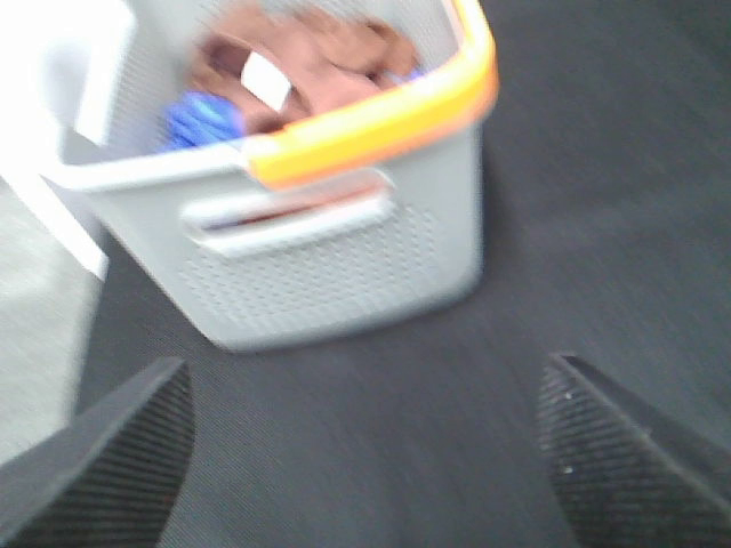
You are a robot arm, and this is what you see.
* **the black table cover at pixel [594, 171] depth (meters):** 0.496
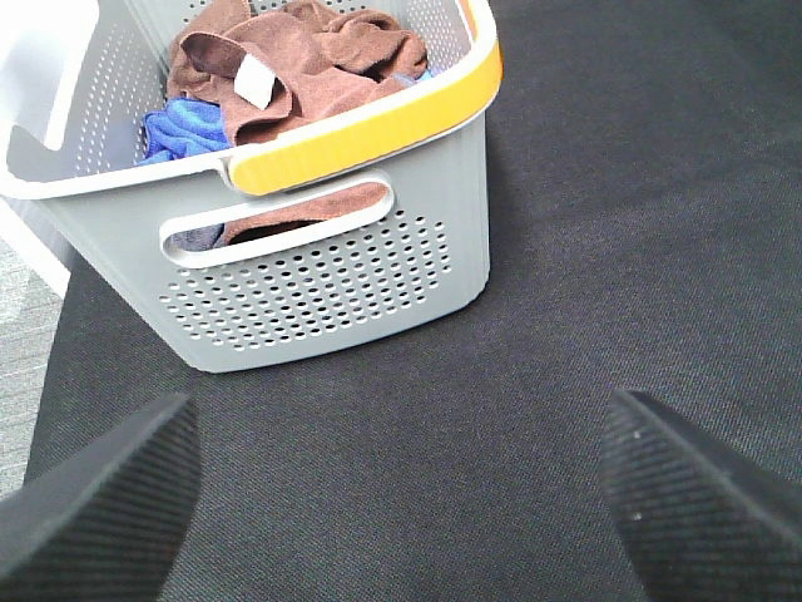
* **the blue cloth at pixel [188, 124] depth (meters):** 0.489
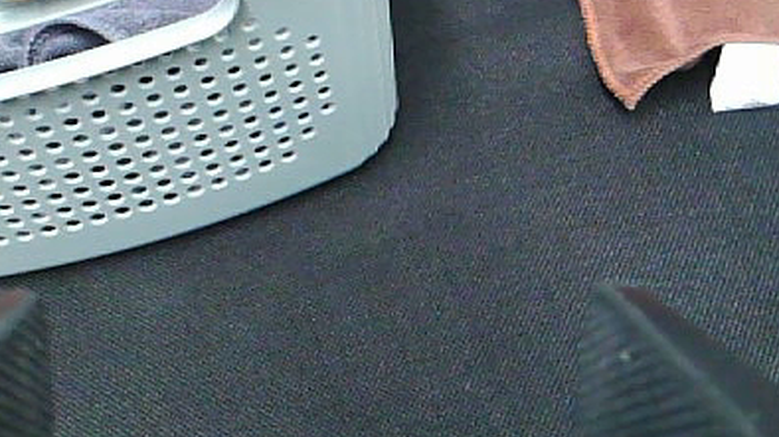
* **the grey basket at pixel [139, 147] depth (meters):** 0.372
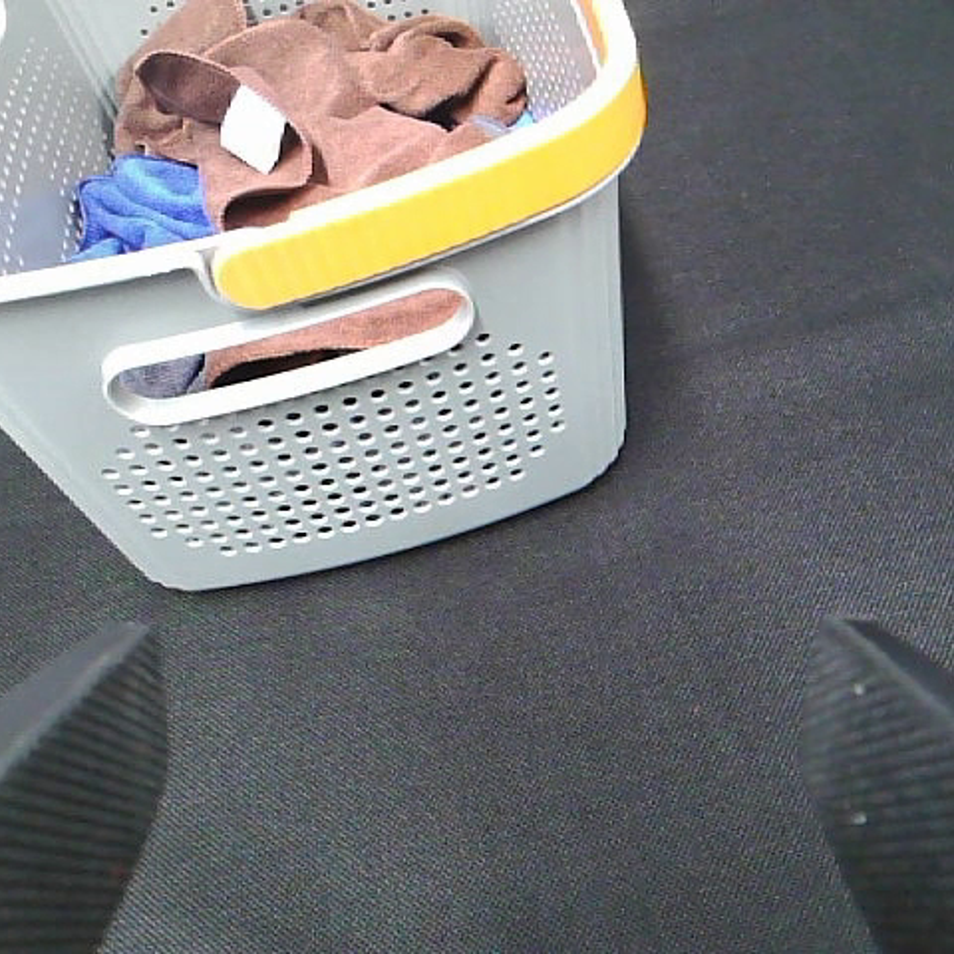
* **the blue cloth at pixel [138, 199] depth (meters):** 0.490
